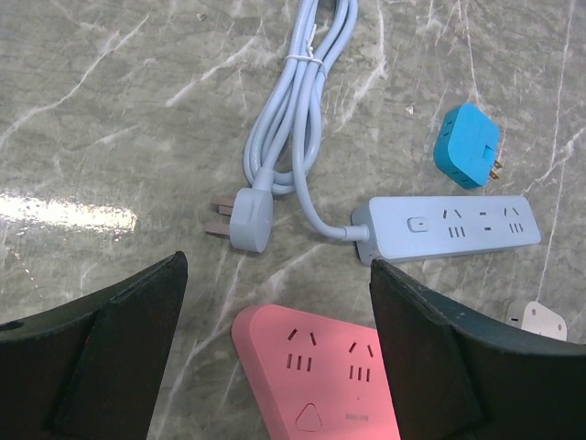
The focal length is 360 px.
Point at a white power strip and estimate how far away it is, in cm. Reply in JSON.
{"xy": [412, 228], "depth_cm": 24.6}
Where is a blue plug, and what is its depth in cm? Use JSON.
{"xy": [467, 144], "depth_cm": 30.4}
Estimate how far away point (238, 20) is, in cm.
24.5
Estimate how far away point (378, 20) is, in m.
0.30
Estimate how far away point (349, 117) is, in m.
0.28
